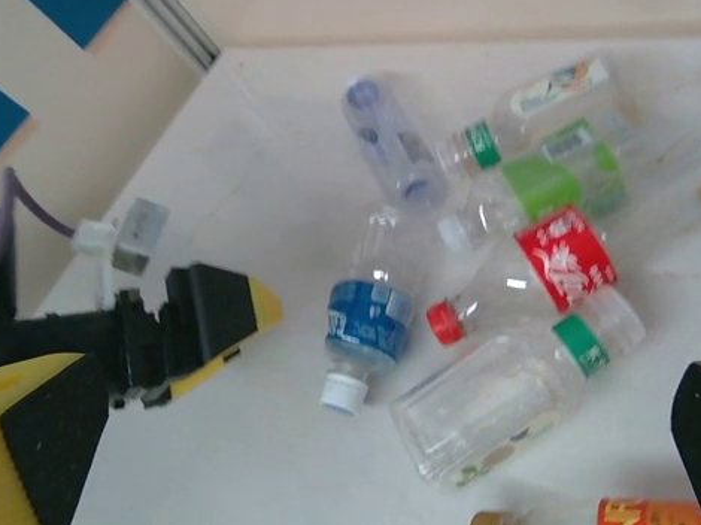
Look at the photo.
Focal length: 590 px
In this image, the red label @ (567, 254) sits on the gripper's right.
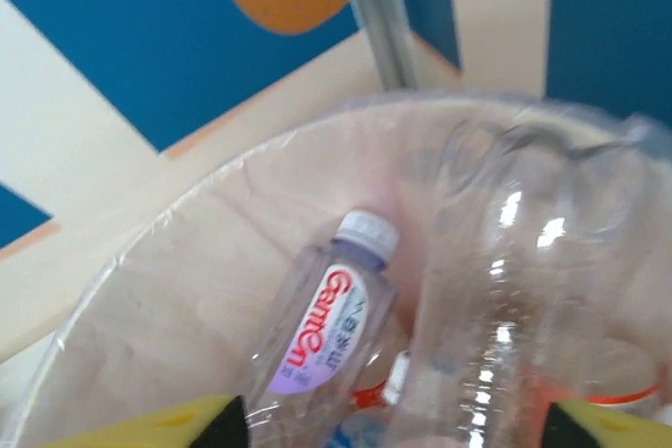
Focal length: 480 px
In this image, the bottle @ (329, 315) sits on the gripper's left.
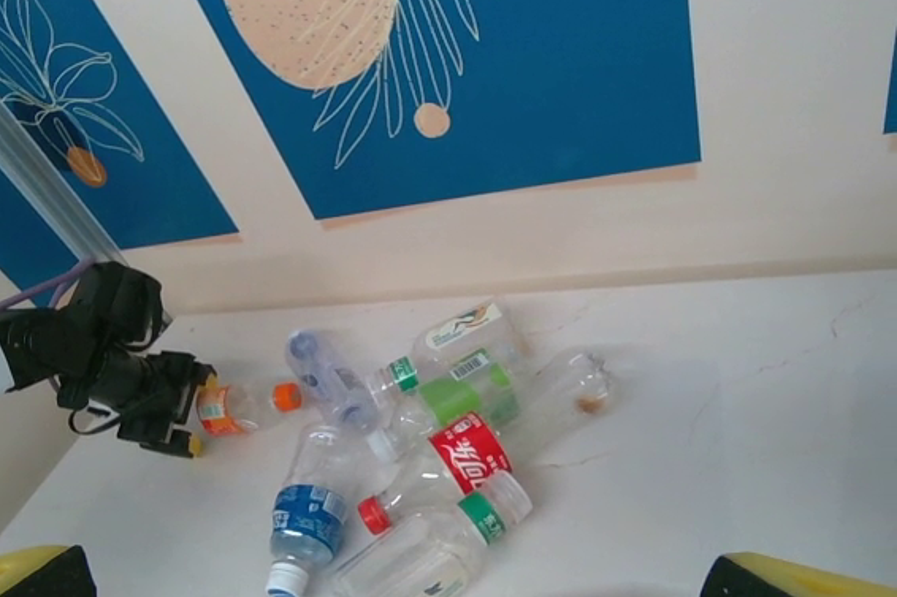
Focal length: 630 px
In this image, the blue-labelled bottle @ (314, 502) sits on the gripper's left.
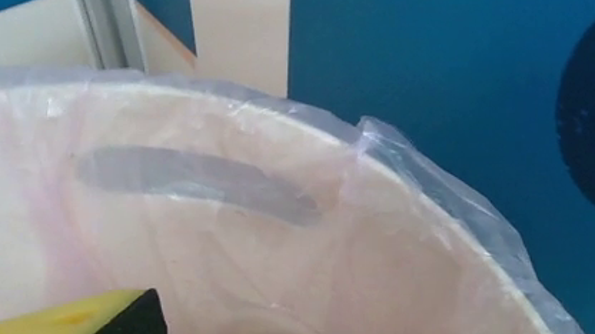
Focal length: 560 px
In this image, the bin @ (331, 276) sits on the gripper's left.
